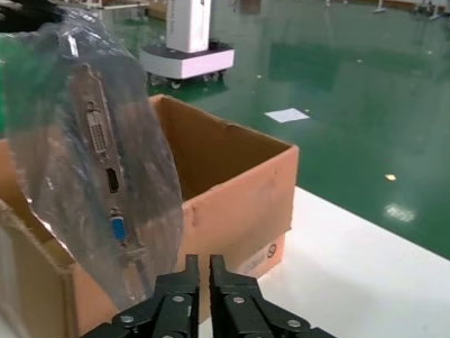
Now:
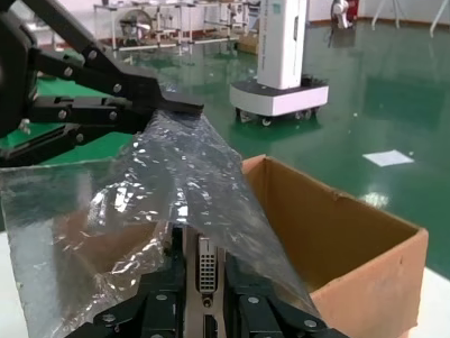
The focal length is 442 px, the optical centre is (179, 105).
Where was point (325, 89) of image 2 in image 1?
[231, 52]
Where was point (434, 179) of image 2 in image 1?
[326, 132]
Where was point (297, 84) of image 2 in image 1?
[205, 48]
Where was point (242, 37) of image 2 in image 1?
[153, 3]
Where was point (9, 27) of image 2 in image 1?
out of view
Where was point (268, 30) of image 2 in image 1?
out of view
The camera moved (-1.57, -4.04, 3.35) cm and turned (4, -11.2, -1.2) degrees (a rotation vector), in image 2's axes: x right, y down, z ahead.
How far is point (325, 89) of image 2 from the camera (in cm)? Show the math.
Match in image 1: (231, 52)
Lens distortion: small
With the camera's turn undone = (231, 52) rotated by (-4, 11.2, 1.2) degrees = (322, 84)
Parallax in y = 84 - 89 = -5 px, too small to triangulate
Depth by eye ≈ 342.6 cm
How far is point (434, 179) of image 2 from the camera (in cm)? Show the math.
Match in image 1: (326, 132)
Lens distortion: small
With the camera's turn undone = (326, 132) rotated by (-4, 11.2, 1.2) degrees = (431, 172)
Parallax in y = 172 - 179 = -7 px, too small to triangulate
Depth by eye ≈ 243.1 cm
